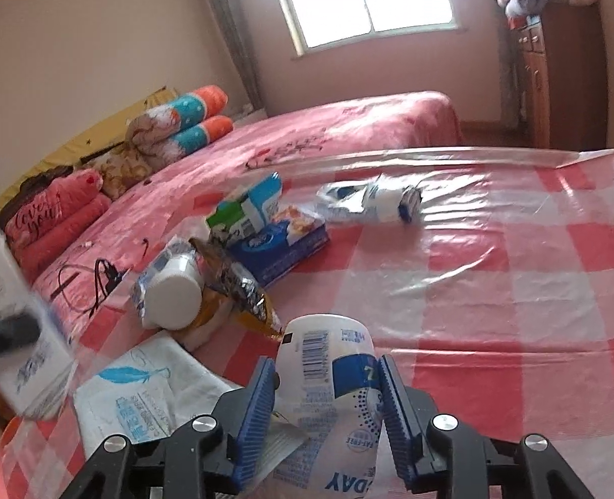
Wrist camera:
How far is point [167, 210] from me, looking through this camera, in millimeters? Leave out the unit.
923

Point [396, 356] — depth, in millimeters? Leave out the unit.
151

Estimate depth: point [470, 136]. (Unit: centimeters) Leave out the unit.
194.6

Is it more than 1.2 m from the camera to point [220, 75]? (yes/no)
Yes.

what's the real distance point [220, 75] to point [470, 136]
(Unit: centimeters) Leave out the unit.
234.4

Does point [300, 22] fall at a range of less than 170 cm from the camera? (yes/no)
No.

